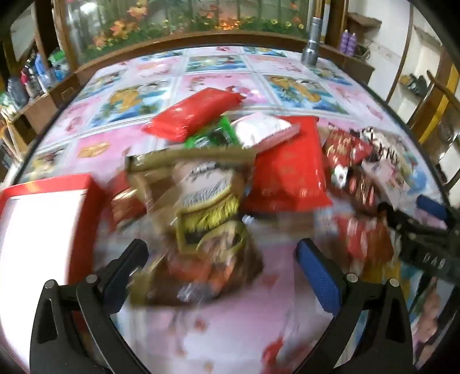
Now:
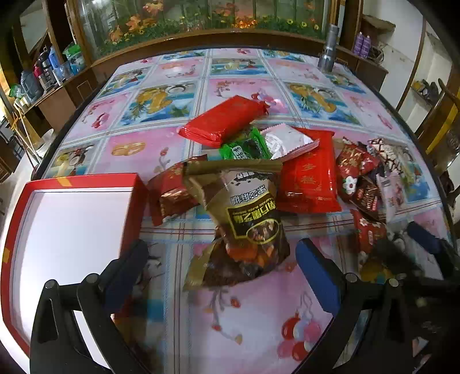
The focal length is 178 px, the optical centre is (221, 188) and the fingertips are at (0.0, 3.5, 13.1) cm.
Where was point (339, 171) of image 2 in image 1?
[327, 160]
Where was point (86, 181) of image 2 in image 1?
[48, 184]
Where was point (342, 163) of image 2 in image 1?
[329, 151]
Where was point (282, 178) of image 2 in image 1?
[256, 172]
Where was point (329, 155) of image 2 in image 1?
[313, 141]
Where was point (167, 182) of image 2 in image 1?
[121, 182]
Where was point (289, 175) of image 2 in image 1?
[264, 168]
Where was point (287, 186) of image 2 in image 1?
[262, 181]
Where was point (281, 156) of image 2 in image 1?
[252, 145]
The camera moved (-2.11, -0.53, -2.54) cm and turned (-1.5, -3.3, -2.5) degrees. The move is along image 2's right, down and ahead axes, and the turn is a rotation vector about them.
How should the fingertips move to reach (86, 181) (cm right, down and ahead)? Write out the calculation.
In image 1: (48, 184)
Lens distortion: too large to triangulate
Estimated depth ≈ 15.2 cm
Right of the camera ≈ -14.7 cm
Down from the camera ≈ -0.8 cm
Offset = (right, down, depth) - fingertips = (-14.7, -0.8, 15.2) - (0.0, 3.5, 13.1) = (-14.7, -4.3, 2.1) cm
Between the fingers? no
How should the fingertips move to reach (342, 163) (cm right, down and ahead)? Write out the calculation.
In image 1: (329, 151)
Lens distortion: noticeable, but triangulation still works here
Corrected for the turn = (329, 151) rotated by (1.5, 3.3, 2.5) degrees = (346, 150)
Parallax in y = 150 - 163 = -13 px
Pixels from centre = 150 - 188 = -38 px
Depth = (focal length × move down - pixels from centre × move ahead) / parallax = (178 × (-0.53) - (-38) × (-2.54)) / (-13) = (-94.34 - 96.52) / (-13) = -190.86 / (-13) = 14.7 cm
Right of the camera ≈ 12.2 cm
Down from the camera ≈ -2.5 cm
Offset = (right, down, depth) - fingertips = (12.2, -2.5, 14.7) - (0.0, 3.5, 13.1) = (12.2, -6.0, 1.6) cm
Between the fingers? no
